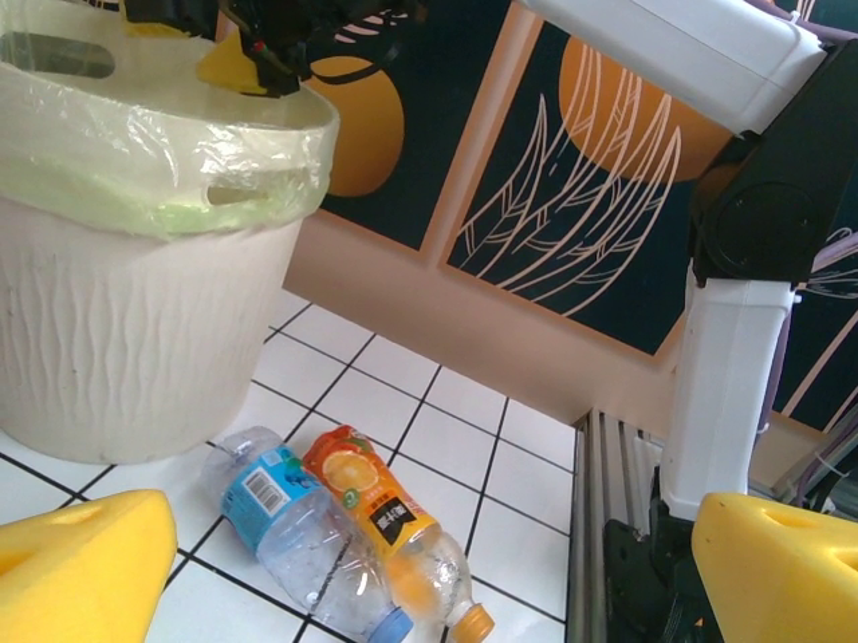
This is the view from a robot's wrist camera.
Suppose the gripper grabbed at its current spot and missed the orange-label bottle at x=343, y=461; from the camera's view, was the orange-label bottle at x=343, y=461 to the left or right of the miss?
A. left
B. right
A.
If something is placed just right of the yellow cap at x=475, y=623 in the picture, is it on the side of the yellow cap at x=475, y=623 that faces the orange-label bottle at x=343, y=461?
A. no
B. yes
A.
